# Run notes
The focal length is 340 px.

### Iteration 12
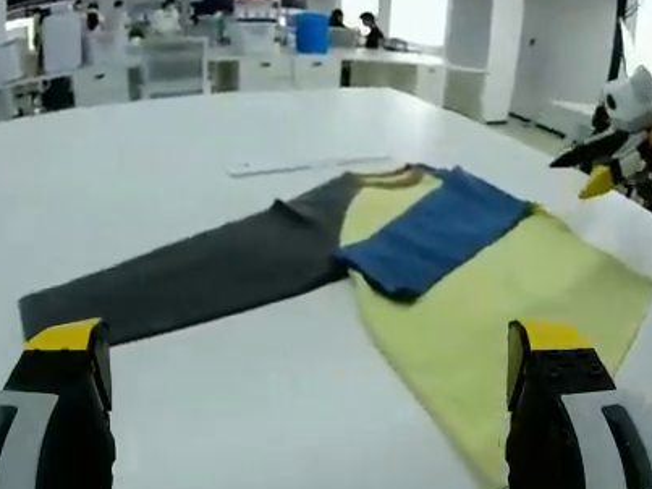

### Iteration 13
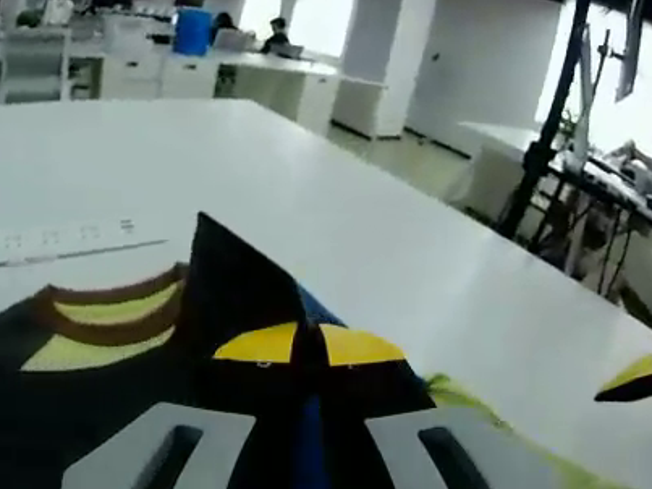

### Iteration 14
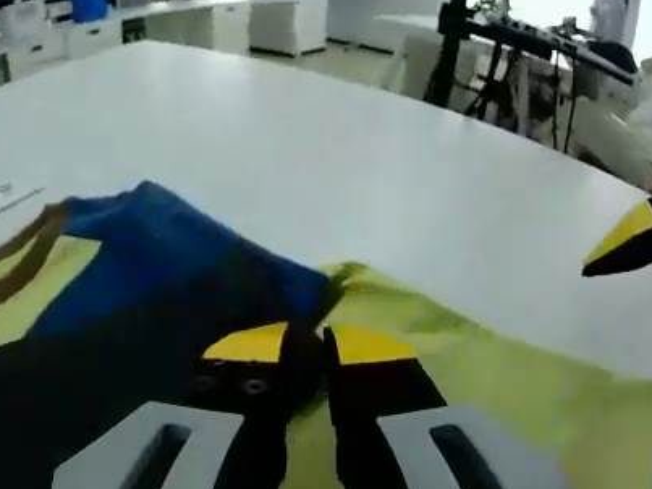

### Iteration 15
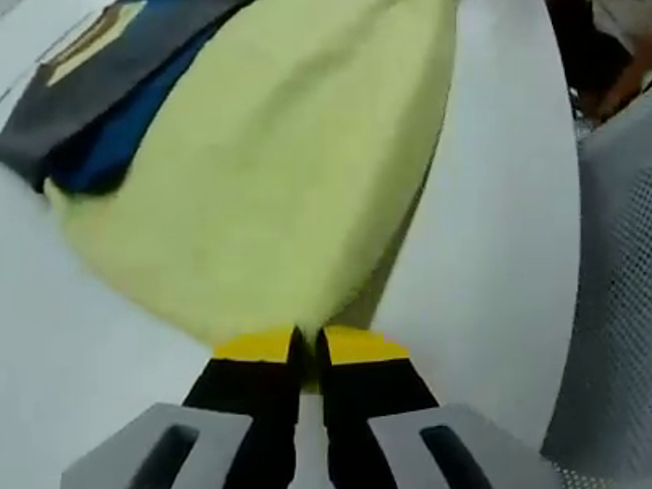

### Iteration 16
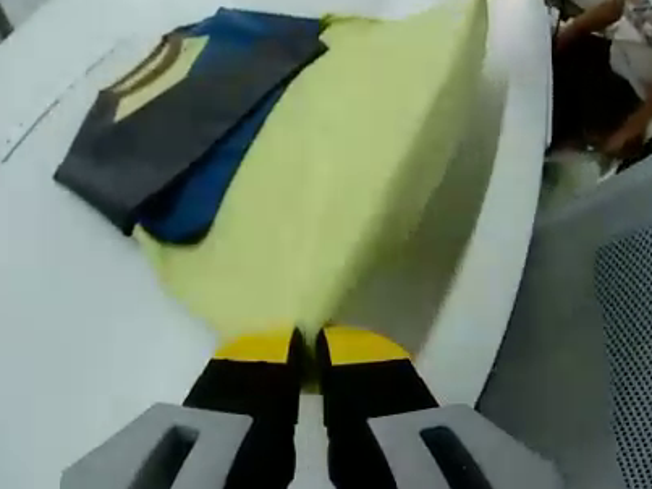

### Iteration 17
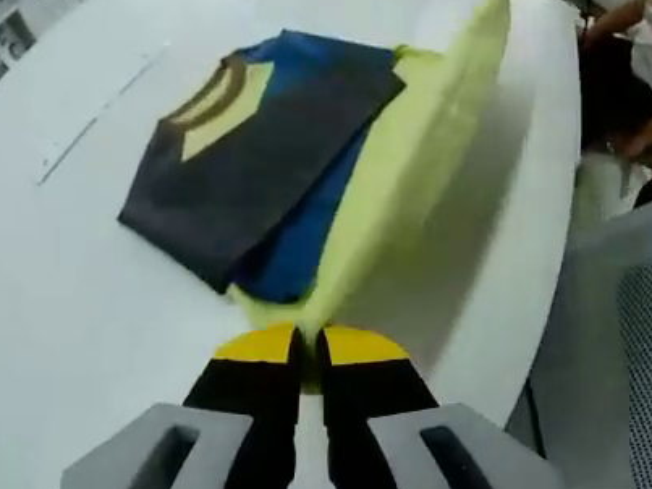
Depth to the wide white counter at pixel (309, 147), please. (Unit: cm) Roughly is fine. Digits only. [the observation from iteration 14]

31

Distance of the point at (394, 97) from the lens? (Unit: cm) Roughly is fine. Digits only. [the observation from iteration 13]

416

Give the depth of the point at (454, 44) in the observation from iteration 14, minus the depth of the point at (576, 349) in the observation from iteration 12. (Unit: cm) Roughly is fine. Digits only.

45

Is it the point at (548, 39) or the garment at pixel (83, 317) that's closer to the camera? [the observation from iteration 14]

garment at pixel (83, 317)

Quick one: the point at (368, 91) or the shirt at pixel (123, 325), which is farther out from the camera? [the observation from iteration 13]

point at (368, 91)

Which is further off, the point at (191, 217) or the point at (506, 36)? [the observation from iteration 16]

point at (506, 36)

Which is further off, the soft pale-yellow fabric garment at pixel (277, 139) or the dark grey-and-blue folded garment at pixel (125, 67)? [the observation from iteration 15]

dark grey-and-blue folded garment

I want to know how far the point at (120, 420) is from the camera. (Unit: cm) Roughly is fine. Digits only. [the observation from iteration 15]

13

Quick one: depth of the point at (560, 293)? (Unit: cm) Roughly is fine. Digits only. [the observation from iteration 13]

39

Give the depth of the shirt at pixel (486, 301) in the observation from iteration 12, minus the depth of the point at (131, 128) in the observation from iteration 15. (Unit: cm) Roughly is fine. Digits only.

11

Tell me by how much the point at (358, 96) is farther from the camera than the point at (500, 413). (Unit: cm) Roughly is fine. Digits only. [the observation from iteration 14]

30

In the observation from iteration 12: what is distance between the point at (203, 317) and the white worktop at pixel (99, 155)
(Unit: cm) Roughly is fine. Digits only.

44

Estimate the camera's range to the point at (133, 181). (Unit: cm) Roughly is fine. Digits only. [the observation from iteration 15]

18

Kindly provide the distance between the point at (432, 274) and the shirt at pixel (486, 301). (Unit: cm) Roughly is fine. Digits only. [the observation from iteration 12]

6

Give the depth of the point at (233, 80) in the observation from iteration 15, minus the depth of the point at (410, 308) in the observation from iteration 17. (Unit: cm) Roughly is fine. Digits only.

-4

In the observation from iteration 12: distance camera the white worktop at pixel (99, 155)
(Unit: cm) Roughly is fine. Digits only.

50

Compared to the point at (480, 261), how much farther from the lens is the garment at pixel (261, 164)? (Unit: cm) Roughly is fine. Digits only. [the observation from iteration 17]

4

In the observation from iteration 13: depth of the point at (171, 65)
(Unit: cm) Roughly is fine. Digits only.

182

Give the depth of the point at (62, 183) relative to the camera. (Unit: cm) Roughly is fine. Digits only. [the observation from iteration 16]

27

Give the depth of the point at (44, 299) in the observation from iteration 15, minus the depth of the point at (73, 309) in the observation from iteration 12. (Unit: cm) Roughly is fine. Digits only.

-9

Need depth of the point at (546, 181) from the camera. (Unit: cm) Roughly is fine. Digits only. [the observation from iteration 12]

56

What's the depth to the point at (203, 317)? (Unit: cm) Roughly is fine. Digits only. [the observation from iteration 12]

26

